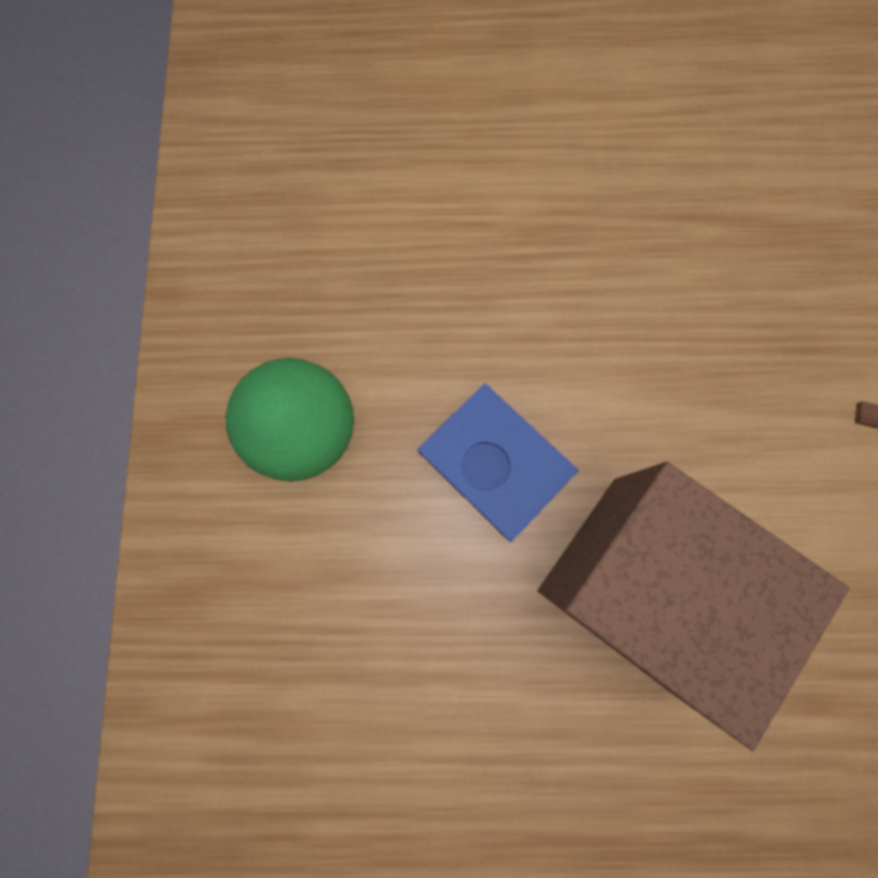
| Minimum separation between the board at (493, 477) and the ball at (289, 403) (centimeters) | 3.6 centimetres |
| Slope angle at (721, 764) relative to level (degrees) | 0 degrees |
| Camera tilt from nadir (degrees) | 11 degrees |
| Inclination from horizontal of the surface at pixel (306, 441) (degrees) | 43 degrees |
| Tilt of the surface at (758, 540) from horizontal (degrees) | 0 degrees |
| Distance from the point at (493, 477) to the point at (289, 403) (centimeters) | 11.4 centimetres |
